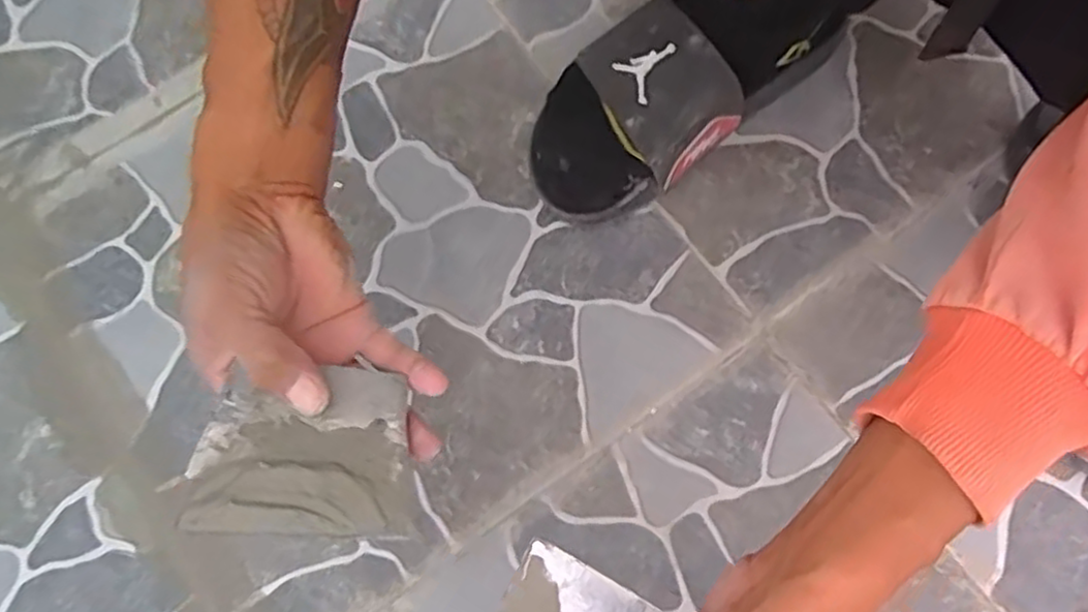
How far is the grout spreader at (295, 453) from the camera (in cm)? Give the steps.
Edges: (162, 490), (409, 491)
Real size ≈ 11.1 cm
Apparent size = √((409 - 162)² + (491 - 490)²) = 247 px
Focal length ≈ 710 px
Depth = focal length · real size / apparent size = 710 · 11.1 / 247 = 31.9 cm
